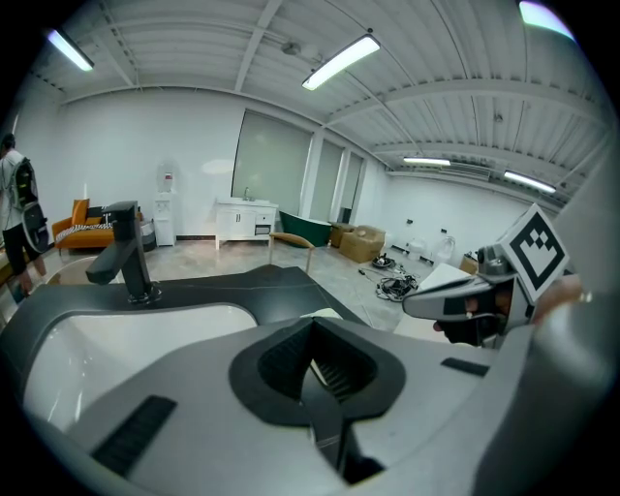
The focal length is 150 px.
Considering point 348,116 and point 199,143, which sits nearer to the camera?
point 199,143

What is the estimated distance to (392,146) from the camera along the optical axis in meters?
2.762

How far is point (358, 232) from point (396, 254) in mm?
1708

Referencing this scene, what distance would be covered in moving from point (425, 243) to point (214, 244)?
5008 mm

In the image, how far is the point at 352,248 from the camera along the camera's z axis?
2632mm

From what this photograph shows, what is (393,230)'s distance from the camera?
4.250 meters

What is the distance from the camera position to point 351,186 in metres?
3.780

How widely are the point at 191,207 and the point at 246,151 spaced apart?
133.1cm

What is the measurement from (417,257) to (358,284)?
2718mm

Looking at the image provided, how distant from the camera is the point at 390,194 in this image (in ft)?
13.886

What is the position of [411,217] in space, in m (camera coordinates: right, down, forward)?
(3.007, -0.943, 3.799)

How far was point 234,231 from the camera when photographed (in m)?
2.061

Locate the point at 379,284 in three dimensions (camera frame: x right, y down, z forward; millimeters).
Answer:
(972, 497, 1915)

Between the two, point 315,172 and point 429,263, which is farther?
point 429,263

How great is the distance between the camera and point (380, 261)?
2494mm

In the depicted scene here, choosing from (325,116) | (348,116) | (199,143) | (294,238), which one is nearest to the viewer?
(294,238)

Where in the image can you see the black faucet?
[127,255]

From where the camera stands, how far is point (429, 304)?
0.126 metres
